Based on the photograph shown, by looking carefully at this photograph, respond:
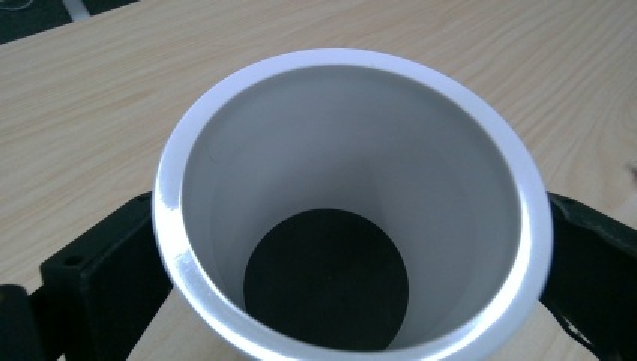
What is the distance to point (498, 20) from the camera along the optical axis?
0.29 m

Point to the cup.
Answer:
(353,151)

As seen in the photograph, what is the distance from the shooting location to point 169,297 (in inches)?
5.76

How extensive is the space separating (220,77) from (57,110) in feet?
0.34

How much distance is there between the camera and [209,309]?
0.179 feet

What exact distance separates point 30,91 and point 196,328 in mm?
203

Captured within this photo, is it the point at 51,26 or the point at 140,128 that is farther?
the point at 51,26

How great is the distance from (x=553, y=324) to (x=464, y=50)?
0.21 metres

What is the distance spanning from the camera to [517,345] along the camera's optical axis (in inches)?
5.60

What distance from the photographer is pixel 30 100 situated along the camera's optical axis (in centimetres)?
21.3

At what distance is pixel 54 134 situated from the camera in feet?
0.65

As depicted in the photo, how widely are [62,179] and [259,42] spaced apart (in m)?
0.16

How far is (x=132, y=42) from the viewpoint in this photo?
251 mm

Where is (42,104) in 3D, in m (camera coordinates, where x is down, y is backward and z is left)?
(-0.050, -0.211, 0.180)

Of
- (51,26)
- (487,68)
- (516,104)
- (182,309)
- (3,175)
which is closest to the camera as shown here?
(182,309)

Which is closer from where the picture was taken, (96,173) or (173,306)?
(173,306)

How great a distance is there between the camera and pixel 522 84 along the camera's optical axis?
9.56 inches

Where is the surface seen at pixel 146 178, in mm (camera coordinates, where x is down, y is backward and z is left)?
(-1, -182, 97)
